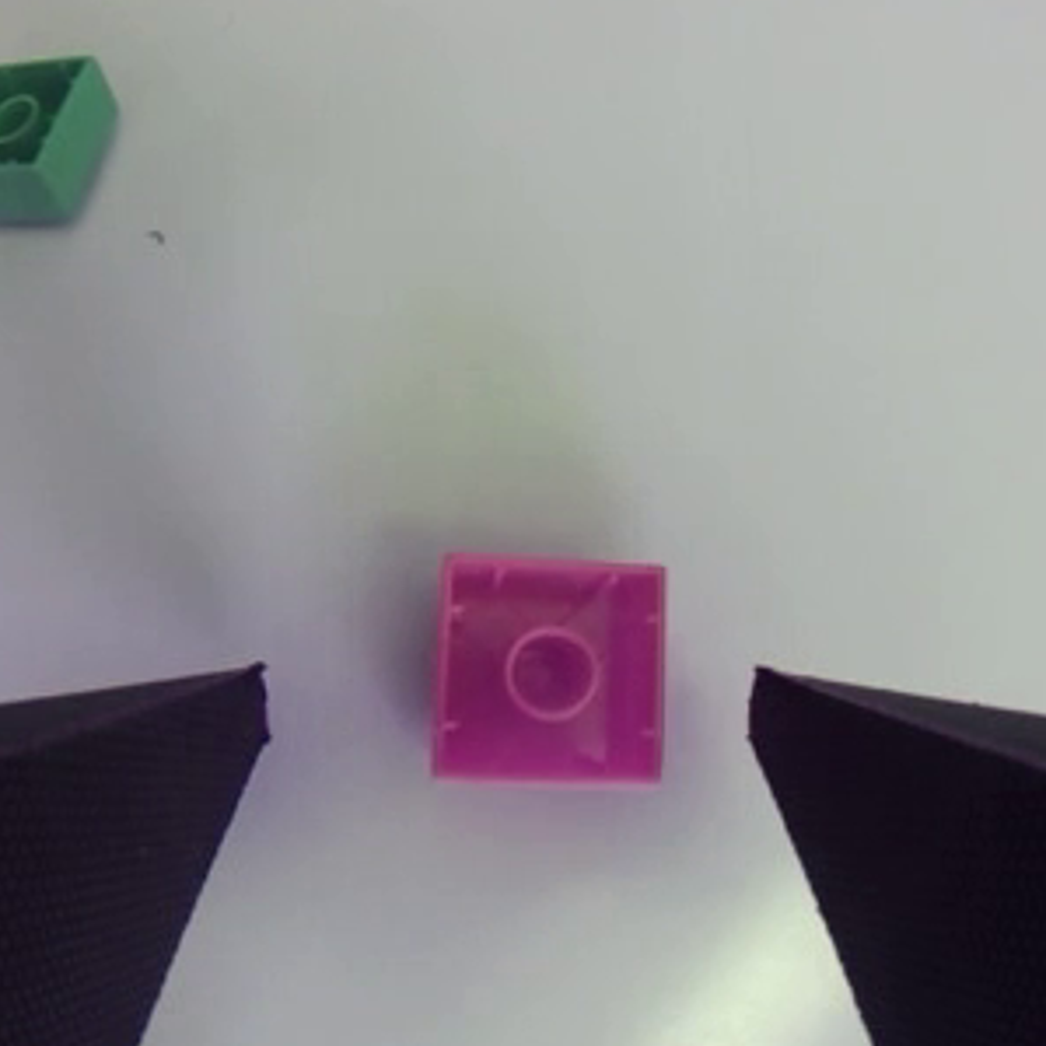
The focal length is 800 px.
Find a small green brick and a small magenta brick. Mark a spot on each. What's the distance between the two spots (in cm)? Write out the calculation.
Small green brick: pixel (33, 127), depth ≈ 12.8 cm
Small magenta brick: pixel (554, 624), depth ≈ 11.3 cm
Difference in the image plane ≈ 13.9 cm
Depth difference = 12.8 - 11.3 = 1.5 cm
Total distance = sqrt(difference in the image plane^2 + depth difference^2) = sqrt(13.9^2 + 1.5^2) = 14.0 cm
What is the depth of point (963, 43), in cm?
18.6
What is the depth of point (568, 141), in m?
0.158
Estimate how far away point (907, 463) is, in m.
0.144
